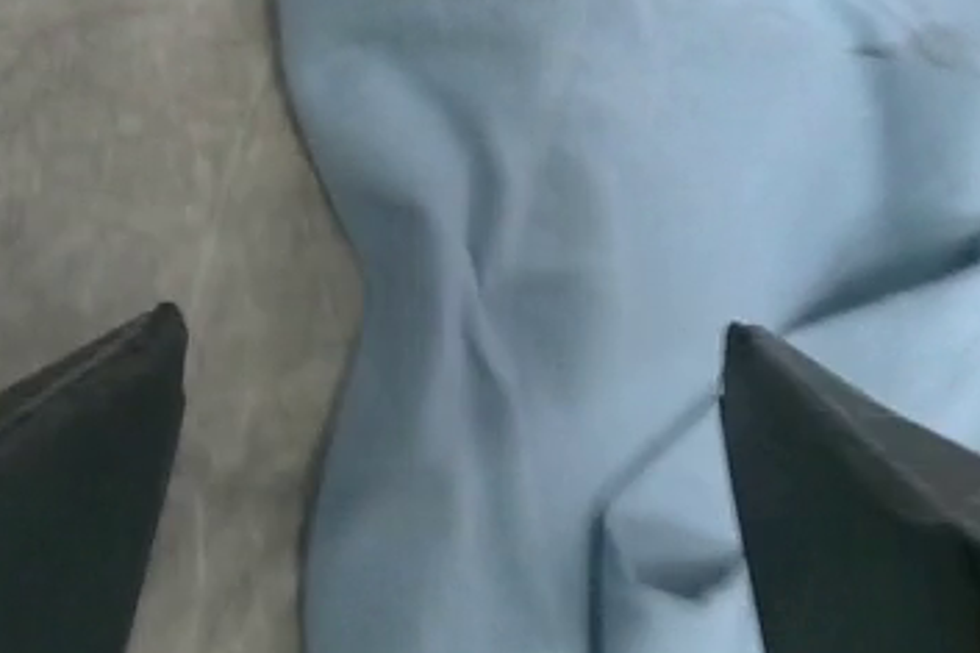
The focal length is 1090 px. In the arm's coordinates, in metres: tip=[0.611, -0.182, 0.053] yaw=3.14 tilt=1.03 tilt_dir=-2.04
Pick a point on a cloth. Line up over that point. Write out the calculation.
Cloth: at (642, 79)
Spot straight below the gripper: (333, 319)
Gap right in the image ≈ 0.064 m
Gap up in the image ≈ 0.043 m
Image right, in the arm's axes = (cos(yaw), sin(yaw)) = (cos(3.14), sin(3.14)) = (-1.000, 0.002)
Image up, in the arm's axes = (-sin(yaw), cos(yaw)) = (-0.002, -1.000)
Move = gap right · image right + gap up · image up = 0.064 · (-1.000, 0.002) + 0.043 · (-0.002, -1.000) = (-0.064, -0.043) m
New position = tip + move = (0.611, -0.182) + (-0.064, -0.043) = (0.547, -0.225) m
Distance to move = √((-0.064)² + (-0.043)²) = 0.077 m
Lined up already (within 0.02 m)? 0.077 ≥ 0.02, so no
